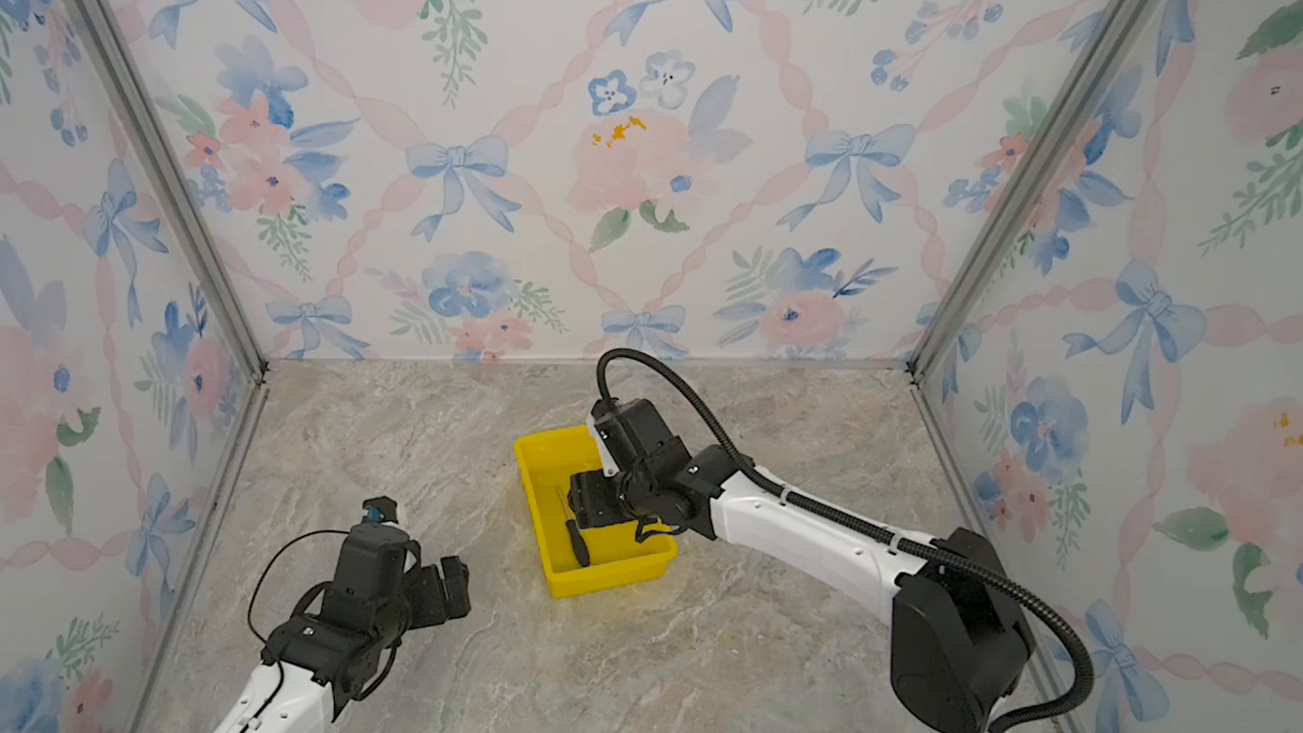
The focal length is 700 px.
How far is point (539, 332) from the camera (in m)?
1.210
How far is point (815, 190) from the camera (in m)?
1.004
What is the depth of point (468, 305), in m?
1.171
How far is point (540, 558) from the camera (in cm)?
91.3
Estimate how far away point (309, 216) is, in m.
1.037
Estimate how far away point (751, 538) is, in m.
0.611
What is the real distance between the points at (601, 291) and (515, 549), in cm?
45.0
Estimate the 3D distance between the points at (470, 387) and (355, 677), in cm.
68.0
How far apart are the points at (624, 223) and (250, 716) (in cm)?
82.6
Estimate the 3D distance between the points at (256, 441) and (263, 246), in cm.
30.7
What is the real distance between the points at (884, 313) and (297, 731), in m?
1.083
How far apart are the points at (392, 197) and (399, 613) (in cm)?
61.8
